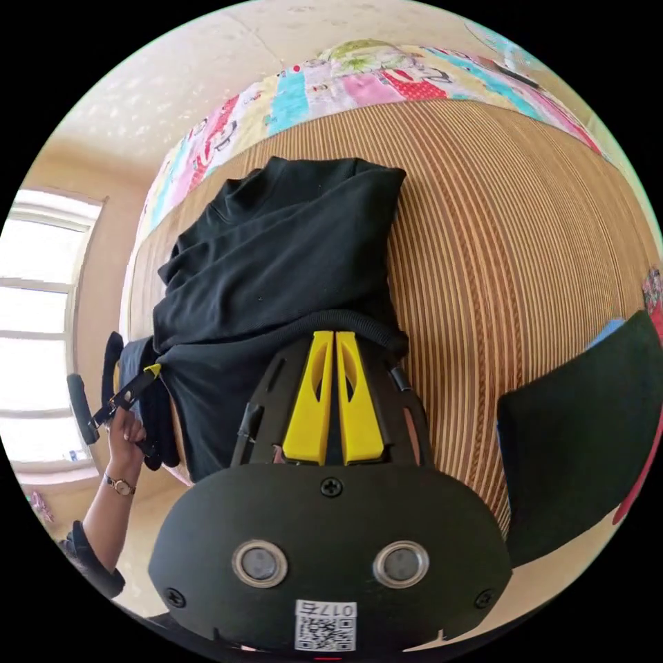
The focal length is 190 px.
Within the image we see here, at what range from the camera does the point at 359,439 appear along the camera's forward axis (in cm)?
6.2

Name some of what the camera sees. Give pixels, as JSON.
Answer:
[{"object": "mat", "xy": [525, 227]}]

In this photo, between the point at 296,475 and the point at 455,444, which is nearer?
the point at 296,475

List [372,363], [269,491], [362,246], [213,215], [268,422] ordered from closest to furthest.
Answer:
[269,491], [268,422], [372,363], [362,246], [213,215]

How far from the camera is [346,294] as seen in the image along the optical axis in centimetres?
13.8

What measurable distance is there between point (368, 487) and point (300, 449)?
2.7 centimetres

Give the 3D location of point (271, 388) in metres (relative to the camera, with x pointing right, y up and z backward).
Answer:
(-0.026, -0.025, -0.080)

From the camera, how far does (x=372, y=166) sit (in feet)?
0.49

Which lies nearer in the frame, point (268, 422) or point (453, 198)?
point (268, 422)

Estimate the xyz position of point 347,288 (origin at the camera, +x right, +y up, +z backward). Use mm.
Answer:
(12, 31, -138)

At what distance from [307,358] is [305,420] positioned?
3.5cm

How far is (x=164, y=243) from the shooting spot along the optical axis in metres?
0.33

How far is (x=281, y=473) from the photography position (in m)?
0.04

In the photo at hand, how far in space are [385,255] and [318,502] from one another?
16.3 centimetres

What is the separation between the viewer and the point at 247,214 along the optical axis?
20.1cm

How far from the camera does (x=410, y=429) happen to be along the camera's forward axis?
0.213 ft

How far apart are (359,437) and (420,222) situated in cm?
16.6

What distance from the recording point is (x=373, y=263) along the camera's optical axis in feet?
0.47
